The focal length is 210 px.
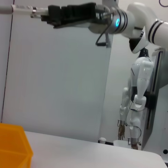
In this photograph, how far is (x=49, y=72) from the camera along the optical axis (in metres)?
0.811

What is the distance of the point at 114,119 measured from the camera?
2674 millimetres

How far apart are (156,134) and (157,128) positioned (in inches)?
2.10

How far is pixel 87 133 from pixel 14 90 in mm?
328

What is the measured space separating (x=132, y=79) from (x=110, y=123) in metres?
0.876

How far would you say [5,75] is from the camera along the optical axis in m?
0.826

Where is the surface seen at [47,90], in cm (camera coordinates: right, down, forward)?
(-14.1, 2.4, 81.8)

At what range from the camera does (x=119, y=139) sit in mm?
2437

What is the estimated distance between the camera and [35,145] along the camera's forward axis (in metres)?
0.693

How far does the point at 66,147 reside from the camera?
0.702m

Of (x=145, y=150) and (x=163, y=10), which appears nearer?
(x=145, y=150)

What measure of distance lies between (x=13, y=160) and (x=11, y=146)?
0.032 m

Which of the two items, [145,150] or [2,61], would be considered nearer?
[2,61]

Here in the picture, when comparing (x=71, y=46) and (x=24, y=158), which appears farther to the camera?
(x=71, y=46)

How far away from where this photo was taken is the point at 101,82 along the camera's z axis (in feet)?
2.611

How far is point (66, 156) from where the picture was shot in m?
0.632

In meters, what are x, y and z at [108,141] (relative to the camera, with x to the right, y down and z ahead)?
(0.310, 0.722, 2.697)

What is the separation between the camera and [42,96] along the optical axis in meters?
0.823

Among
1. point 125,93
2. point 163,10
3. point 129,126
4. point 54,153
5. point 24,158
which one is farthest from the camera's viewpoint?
point 163,10

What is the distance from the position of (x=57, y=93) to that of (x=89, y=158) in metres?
0.281

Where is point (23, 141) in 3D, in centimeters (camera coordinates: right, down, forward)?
(-13.6, 12.9, 48.0)

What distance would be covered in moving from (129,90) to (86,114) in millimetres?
1472

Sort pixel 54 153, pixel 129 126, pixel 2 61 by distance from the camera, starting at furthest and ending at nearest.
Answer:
pixel 129 126 → pixel 2 61 → pixel 54 153
